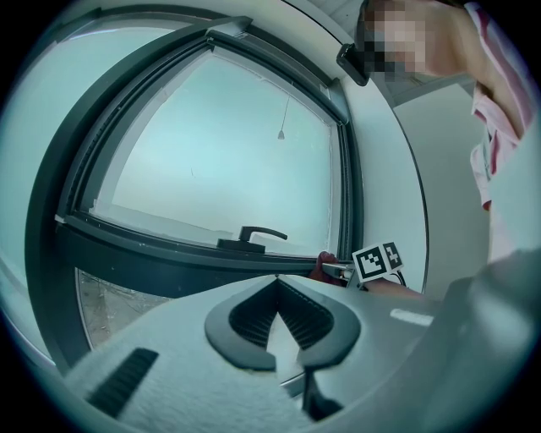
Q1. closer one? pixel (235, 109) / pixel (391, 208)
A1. Pixel (235, 109).

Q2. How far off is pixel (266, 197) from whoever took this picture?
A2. Approximately 37.8cm.

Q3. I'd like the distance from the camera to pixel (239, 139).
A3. Approximately 34.8cm.

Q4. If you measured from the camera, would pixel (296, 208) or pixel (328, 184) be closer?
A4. Pixel (296, 208).

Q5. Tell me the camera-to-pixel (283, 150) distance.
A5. Approximately 43.5cm.

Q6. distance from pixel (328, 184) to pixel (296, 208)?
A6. Approximately 24.5cm.

